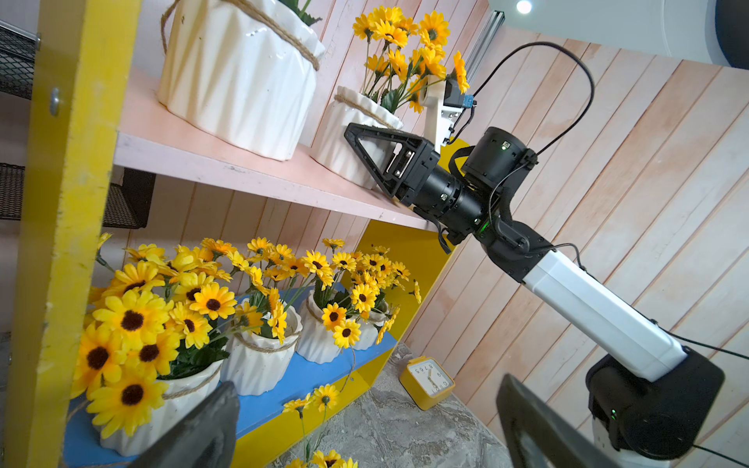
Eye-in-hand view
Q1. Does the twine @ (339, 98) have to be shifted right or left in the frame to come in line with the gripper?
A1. right

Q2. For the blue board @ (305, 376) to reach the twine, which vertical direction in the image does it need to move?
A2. up

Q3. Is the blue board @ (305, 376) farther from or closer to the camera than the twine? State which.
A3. farther

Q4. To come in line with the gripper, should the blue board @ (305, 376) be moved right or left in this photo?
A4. right

